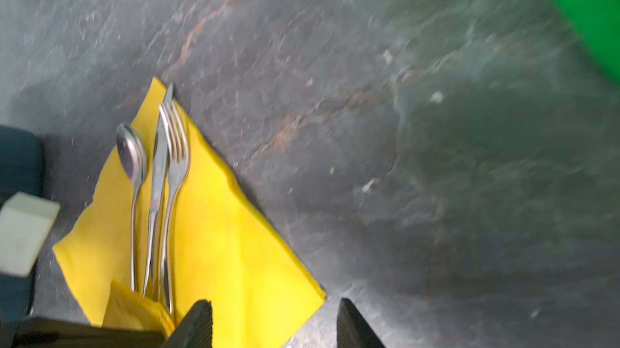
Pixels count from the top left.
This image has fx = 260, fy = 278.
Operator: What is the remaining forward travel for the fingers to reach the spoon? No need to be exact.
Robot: Still 0.13 meters.
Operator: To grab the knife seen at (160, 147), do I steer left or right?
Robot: I'm going with left.
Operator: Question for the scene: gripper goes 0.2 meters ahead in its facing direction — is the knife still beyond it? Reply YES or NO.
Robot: NO
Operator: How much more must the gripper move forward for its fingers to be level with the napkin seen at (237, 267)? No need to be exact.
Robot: Roughly 0.06 meters.
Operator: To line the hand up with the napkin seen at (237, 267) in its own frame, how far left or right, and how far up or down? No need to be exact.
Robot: You'd move 0.02 meters left and 0.04 meters down.
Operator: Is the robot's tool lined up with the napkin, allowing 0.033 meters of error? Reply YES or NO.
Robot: NO
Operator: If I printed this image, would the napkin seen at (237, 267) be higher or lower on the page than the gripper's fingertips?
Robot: In the image, the napkin seen at (237, 267) appears higher than the gripper's fingertips.
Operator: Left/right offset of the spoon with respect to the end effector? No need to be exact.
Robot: Around 0.11 meters left.
